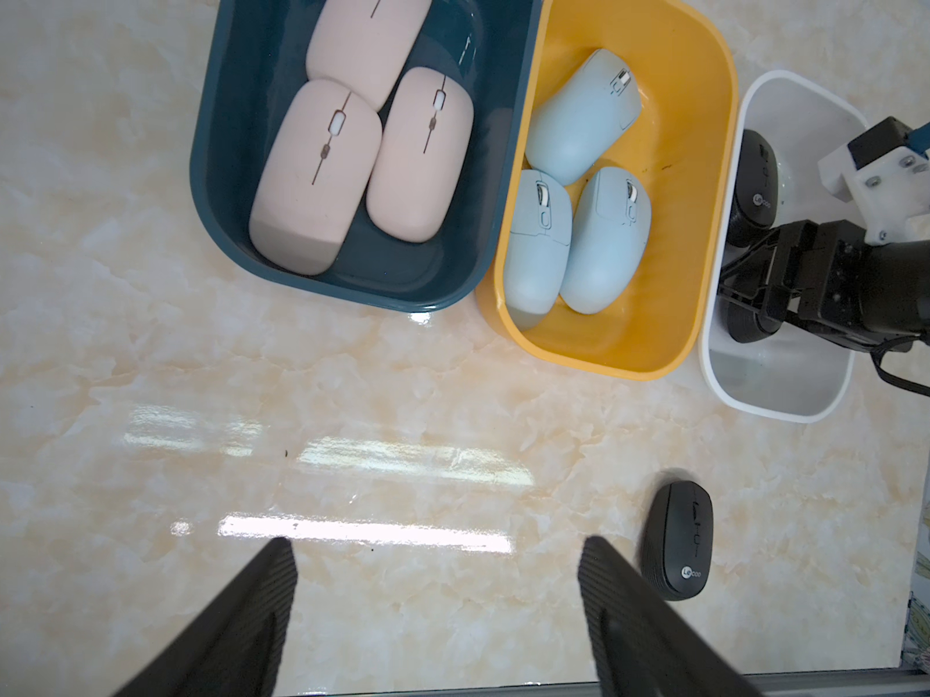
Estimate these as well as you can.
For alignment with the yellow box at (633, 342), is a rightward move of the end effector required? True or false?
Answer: true
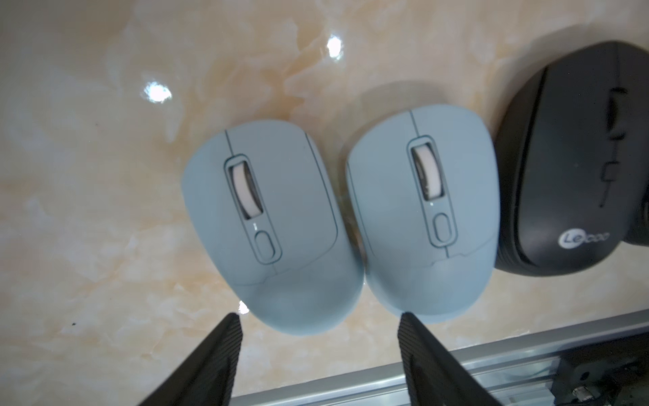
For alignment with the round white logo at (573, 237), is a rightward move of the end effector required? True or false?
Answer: true
